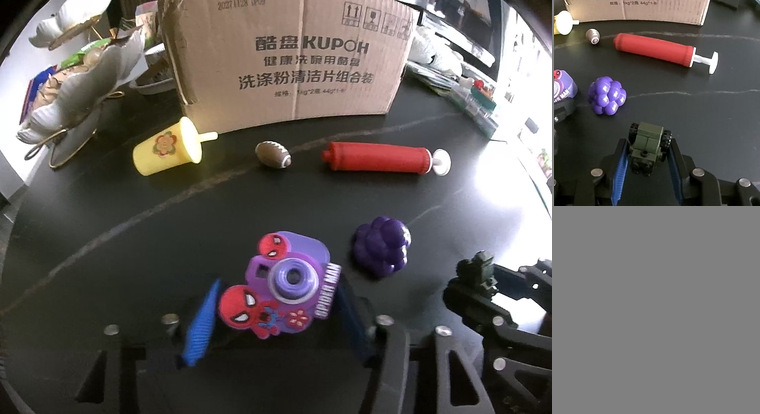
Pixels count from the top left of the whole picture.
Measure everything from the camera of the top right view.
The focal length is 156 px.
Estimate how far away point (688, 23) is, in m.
0.227
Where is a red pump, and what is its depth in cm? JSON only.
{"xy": [657, 48], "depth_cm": 17.5}
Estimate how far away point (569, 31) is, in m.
0.229
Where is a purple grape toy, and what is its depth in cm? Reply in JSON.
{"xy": [607, 96], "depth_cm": 14.3}
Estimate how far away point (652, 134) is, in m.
0.099
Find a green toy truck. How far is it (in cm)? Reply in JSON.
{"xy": [648, 146], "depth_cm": 9.8}
